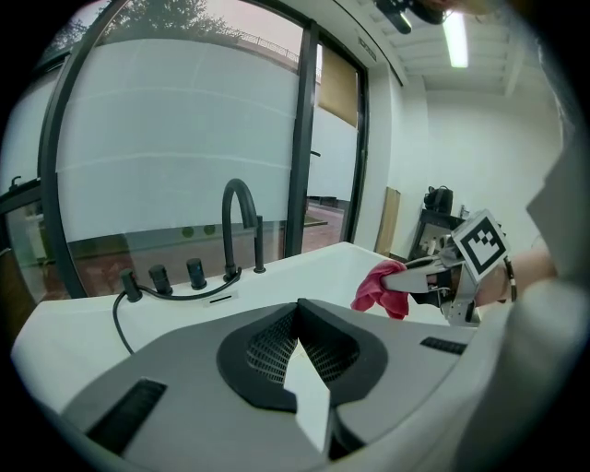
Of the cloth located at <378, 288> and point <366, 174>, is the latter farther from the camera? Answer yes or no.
Yes.

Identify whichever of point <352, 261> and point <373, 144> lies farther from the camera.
Point <373, 144>.

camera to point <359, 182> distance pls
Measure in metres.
1.486 m.

